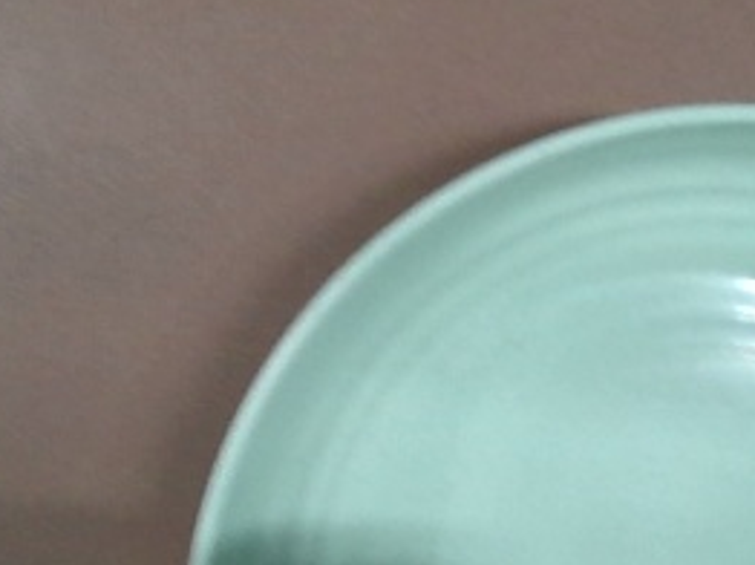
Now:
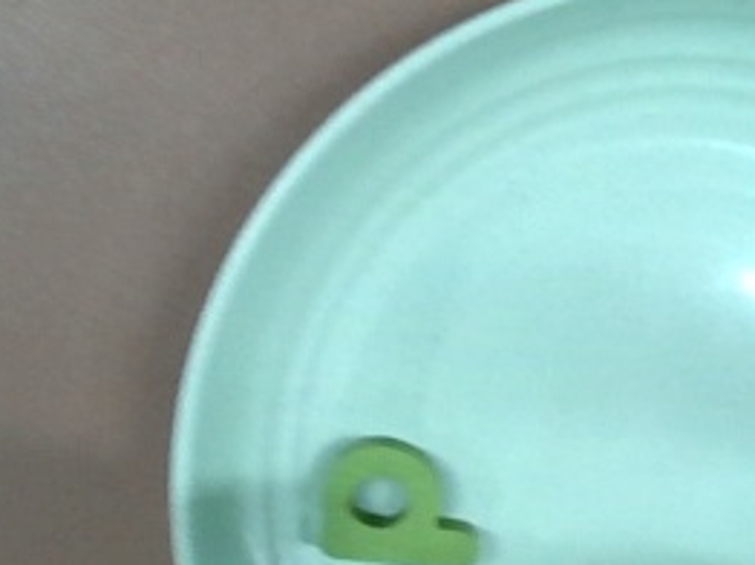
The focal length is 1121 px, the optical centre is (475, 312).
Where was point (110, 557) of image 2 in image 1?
out of view
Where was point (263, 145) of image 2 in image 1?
[248, 312]
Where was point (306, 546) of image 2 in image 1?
out of view
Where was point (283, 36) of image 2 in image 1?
[259, 200]
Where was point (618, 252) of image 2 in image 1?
[620, 390]
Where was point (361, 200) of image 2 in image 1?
[354, 368]
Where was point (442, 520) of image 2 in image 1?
out of view
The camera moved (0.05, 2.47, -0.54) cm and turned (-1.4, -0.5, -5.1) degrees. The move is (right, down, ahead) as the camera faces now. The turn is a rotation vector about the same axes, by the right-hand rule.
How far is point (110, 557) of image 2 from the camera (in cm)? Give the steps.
In image 1: out of view, so can't triangulate
Depth ≈ 23.6 cm
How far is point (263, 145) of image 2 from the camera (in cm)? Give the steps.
In image 1: (248, 312)
Lens distortion: small
With the camera's turn undone = (248, 312) rotated by (1.4, 0.5, 5.1) degrees = (260, 265)
Disparity in y = 265 - 145 = 120 px
Pixels from centre = 265 - 312 = -47 px
Depth = (focal length × move down - pixels from centre × move ahead) / disparity = (1121 × 2.47 - (-47) × (-0.54)) / 120 = (2768.87 - 25.38) / 120 = 2743.49 / 120 = 22.9 cm
